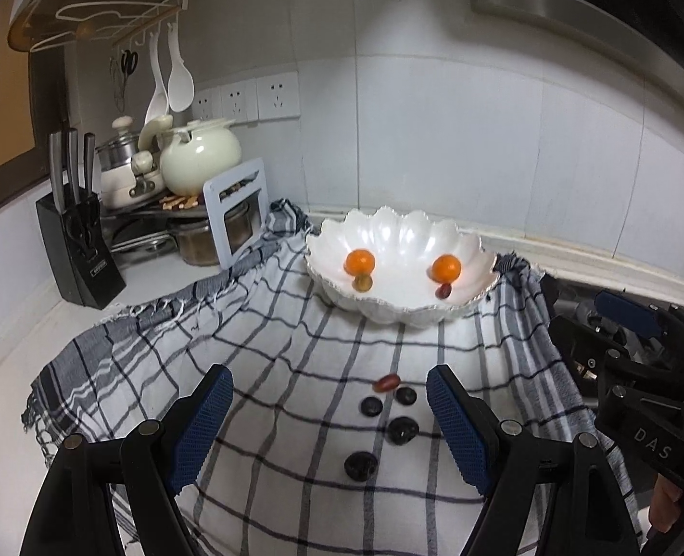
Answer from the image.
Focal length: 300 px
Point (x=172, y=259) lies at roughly 54.7 centimeters from the camera.
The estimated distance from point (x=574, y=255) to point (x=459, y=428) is 60.2 centimeters.
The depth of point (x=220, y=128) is 43.5 centimeters.
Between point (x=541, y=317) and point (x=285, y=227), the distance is 46.0 centimeters.
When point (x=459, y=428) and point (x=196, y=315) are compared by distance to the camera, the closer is point (x=459, y=428).
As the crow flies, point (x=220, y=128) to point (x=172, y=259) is 28.9 centimeters.
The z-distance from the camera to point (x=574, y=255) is 47.3 centimeters.
